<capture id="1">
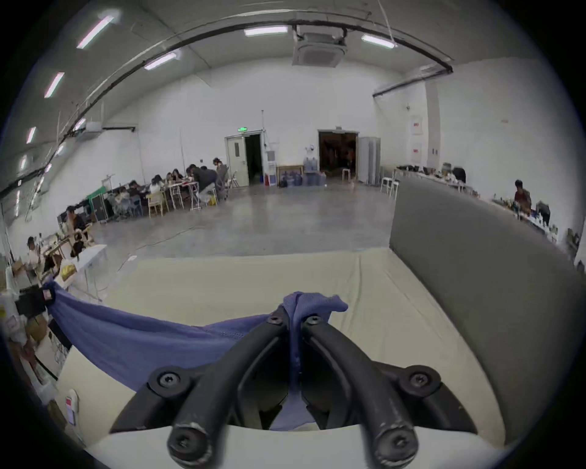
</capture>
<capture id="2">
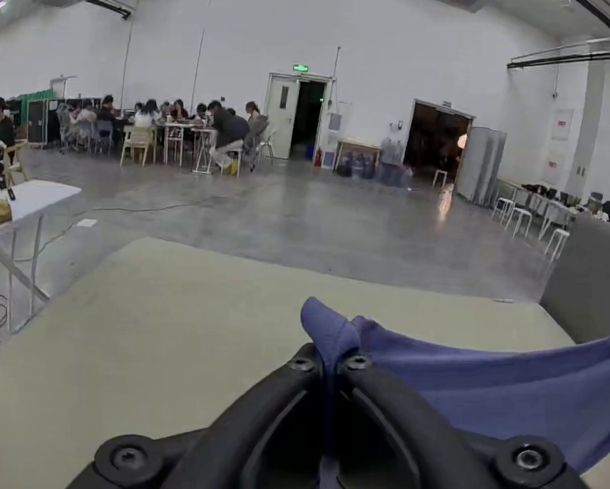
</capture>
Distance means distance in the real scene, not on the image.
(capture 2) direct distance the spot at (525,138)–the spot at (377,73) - 4.49 metres
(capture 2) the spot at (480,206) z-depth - 5.62 metres
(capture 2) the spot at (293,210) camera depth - 3.45 metres
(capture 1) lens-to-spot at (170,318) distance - 0.63 metres
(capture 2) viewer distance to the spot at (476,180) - 5.49 metres
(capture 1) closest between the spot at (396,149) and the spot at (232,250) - The spot at (232,250)
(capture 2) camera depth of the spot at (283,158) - 6.71 metres
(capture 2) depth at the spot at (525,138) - 5.63 metres
